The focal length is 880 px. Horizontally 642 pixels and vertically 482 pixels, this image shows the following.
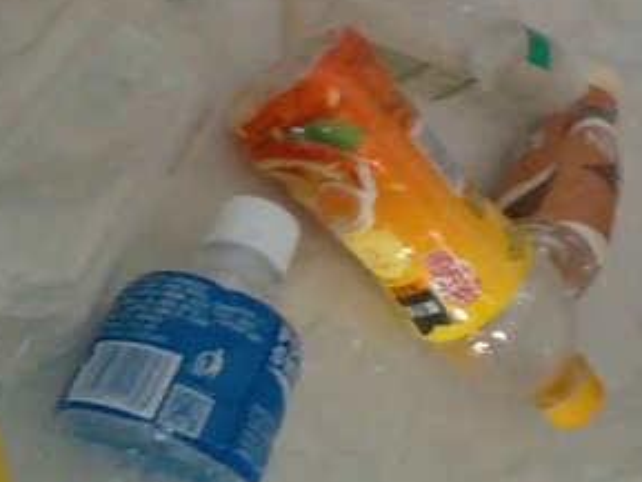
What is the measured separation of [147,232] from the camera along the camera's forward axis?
0.33m

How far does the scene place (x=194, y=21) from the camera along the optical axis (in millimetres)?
363

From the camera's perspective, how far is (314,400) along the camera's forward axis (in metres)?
0.36

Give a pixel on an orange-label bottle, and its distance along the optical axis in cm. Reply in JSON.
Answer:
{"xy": [383, 196], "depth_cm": 33.2}

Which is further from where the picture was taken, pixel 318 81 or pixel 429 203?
pixel 429 203

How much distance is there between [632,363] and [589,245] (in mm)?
137

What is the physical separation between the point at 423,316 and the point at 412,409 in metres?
0.05

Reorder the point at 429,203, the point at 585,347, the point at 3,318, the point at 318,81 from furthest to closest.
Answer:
1. the point at 585,347
2. the point at 429,203
3. the point at 318,81
4. the point at 3,318

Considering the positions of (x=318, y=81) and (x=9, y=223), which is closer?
(x=9, y=223)

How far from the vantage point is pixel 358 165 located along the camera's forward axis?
0.33m

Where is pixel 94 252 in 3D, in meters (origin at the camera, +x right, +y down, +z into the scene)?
(-0.063, 0.002, 0.256)

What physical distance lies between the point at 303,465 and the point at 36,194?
15.3 cm

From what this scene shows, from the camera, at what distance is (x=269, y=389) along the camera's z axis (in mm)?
272

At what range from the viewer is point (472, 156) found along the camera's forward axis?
1.468ft

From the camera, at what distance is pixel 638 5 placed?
23.71 inches

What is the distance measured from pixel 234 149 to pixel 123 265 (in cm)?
6.9

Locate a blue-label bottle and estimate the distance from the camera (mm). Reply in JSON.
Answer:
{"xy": [169, 372], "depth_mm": 257}

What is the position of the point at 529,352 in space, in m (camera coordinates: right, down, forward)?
(0.089, 0.047, 0.371)

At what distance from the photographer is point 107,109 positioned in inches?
10.58
